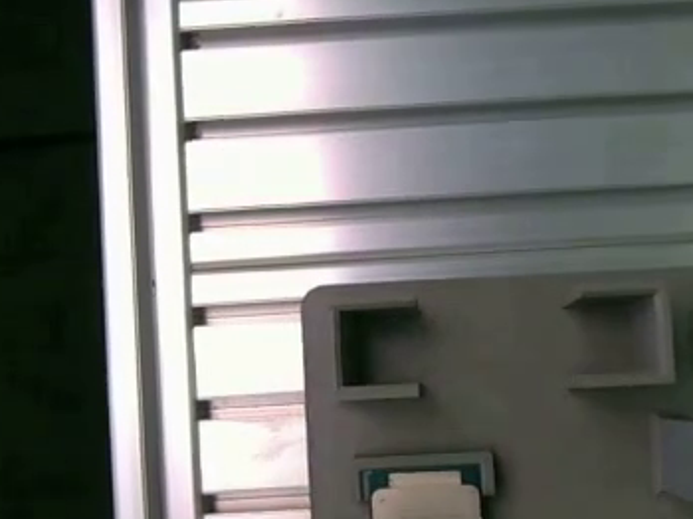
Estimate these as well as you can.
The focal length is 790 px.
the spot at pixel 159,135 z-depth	353mm
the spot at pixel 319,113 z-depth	348mm
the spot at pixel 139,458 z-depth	333mm
